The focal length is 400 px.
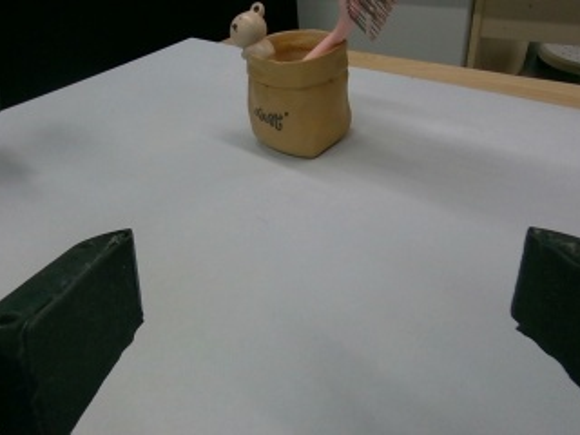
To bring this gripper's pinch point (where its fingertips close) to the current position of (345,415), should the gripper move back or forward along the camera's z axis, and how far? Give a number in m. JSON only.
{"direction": "forward", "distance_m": 0.047}

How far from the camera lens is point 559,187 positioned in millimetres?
247

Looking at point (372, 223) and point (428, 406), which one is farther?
point (372, 223)

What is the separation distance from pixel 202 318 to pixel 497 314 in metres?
0.146

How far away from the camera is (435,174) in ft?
0.900

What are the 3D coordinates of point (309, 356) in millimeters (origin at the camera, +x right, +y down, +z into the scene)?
(9, 64, 182)

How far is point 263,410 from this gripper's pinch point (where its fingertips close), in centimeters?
9.4

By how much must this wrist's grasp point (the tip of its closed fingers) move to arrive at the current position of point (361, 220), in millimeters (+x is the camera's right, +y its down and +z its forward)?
(36, -5, 136)

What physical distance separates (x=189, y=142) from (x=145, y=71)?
244 mm

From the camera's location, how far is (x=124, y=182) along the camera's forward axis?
0.323m

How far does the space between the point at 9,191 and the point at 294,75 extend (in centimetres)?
26.4

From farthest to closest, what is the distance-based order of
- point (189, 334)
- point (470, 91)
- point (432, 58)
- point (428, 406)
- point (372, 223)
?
point (432, 58), point (470, 91), point (372, 223), point (189, 334), point (428, 406)

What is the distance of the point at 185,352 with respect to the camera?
19.2 centimetres

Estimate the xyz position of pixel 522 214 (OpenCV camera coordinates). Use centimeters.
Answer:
(13.8, -0.2, 23.3)

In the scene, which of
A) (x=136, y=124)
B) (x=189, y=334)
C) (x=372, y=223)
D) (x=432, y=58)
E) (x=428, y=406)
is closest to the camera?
(x=428, y=406)

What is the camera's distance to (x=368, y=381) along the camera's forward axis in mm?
169

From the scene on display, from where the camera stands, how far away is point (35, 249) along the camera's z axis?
0.270m

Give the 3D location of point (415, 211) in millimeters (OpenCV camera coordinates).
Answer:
(80, -4, 249)

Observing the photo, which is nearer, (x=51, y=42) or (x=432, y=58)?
(x=51, y=42)

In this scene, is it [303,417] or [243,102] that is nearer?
[303,417]

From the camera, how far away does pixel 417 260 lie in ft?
0.713

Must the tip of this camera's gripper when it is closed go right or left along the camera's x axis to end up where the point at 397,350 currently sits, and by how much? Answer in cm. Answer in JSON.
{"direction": "right", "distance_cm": 4.0}

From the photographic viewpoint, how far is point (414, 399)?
161mm

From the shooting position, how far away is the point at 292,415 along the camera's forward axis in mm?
163

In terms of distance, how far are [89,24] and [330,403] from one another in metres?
1.391

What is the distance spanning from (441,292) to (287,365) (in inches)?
3.35

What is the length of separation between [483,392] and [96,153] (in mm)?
360
